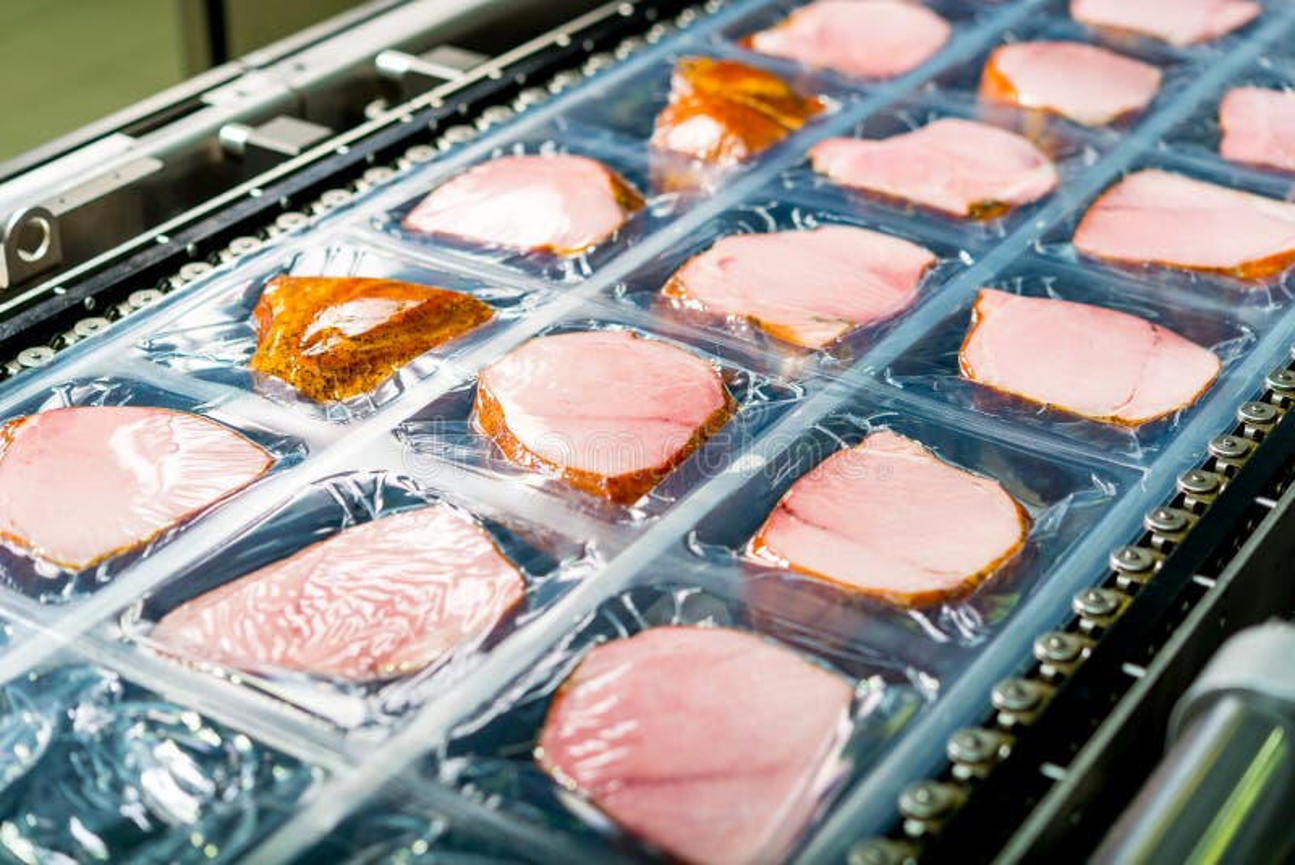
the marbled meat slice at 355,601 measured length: 12.8 centimeters.
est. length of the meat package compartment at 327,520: 17.3 centimeters.
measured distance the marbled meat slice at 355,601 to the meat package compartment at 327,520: 5.5 centimeters.
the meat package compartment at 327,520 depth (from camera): 93.9 centimeters.
